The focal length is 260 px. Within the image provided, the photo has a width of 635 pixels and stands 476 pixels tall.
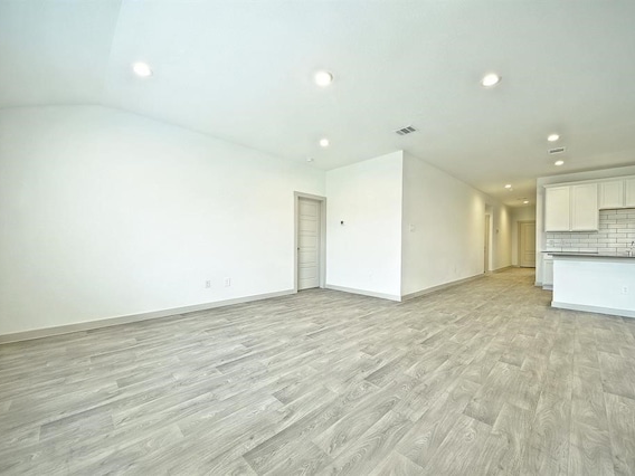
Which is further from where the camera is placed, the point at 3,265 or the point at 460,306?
the point at 460,306

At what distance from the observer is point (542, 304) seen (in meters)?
4.73

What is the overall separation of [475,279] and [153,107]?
862 cm

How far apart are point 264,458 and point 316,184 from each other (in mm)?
5361

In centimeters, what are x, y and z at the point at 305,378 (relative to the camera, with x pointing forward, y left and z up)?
(217, 9, -118)

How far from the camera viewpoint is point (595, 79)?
104 inches

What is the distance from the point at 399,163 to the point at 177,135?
12.7 ft

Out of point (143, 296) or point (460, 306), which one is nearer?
point (143, 296)

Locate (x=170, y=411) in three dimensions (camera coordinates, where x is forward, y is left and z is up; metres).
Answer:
(1.78, 0.99, -1.18)

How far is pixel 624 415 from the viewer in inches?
65.9

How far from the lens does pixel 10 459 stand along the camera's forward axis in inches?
55.1

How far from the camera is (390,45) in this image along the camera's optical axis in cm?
226

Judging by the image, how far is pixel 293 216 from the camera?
18.4 ft

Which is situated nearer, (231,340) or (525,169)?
(231,340)

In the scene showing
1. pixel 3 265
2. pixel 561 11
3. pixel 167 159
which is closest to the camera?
pixel 561 11

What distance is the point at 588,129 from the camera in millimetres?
3799

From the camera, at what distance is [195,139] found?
4242mm

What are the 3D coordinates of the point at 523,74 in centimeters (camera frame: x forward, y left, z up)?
(260, -212, 168)

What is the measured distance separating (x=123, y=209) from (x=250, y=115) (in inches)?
86.2

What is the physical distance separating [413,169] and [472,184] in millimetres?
3565

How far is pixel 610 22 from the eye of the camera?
6.41 feet

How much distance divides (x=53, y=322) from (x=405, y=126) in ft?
17.4

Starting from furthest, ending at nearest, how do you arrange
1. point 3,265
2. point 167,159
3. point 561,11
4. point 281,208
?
point 281,208 → point 167,159 → point 3,265 → point 561,11
